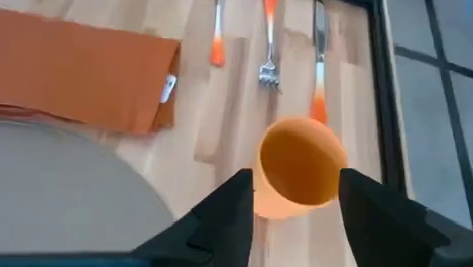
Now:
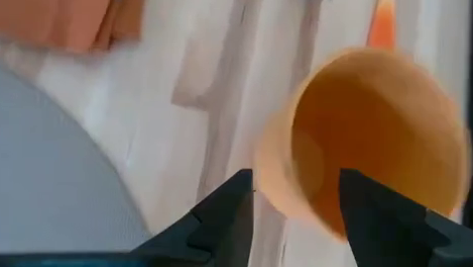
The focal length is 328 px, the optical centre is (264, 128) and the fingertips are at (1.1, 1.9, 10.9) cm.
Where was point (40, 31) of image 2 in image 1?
[121, 122]
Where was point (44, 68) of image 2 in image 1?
[120, 145]
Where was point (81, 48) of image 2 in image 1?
[144, 130]
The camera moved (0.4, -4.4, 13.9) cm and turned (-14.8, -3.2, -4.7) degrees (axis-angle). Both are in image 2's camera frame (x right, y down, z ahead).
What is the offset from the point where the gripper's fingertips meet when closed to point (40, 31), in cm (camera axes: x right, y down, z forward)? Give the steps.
In image 1: (121, 122)
Lens distortion: small
Corrected for the turn = (121, 122) rotated by (14.8, 3.2, 4.7) degrees = (141, 25)
Shift in x = 141 - 40 = 101 px
Pixels from centre = 141 - 264 = -123 px
Depth = (focal length * move right - pixels from centre * move ahead) / shift = (328 * 0.4 - (-123) * 13.9) / 101 = (131.2 - (-1709.7)) / 101 = 1840.9 / 101 = 18.2 cm
Right of the camera = (x - centre x) * depth / focal length = (40 - 264) * 18.2 / 328 = -12.4 cm
Down from the camera = (y - centre y) * depth / focal length = (31 - 128) * 18.2 / 328 = -5.4 cm
From the fingertips = (right, down, depth) - fingertips = (-12.4, -5.4, 18.2) - (1.1, 1.9, 10.9) = (-13.5, -7.3, 7.3) cm
Between the fingers? no
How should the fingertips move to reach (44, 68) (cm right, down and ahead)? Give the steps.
In image 1: (120, 145)
Lens distortion: small
Corrected for the turn = (120, 145) rotated by (14.8, 3.2, 4.7) degrees = (141, 49)
Shift in x = 141 - 44 = 97 px
Pixels from centre = 141 - 264 = -123 px
Depth = (focal length * move right - pixels from centre * move ahead) / shift = (328 * 0.4 - (-123) * 13.9) / 97 = (131.2 - (-1709.7)) / 97 = 1840.9 / 97 = 19.0 cm
Right of the camera = (x - centre x) * depth / focal length = (44 - 264) * 19.0 / 328 = -12.7 cm
Down from the camera = (y - centre y) * depth / focal length = (68 - 128) * 19.0 / 328 = -3.5 cm
From the fingertips = (right, down, depth) - fingertips = (-12.7, -3.5, 19.0) - (1.1, 1.9, 10.9) = (-13.8, -5.4, 8.1) cm
Between the fingers? no
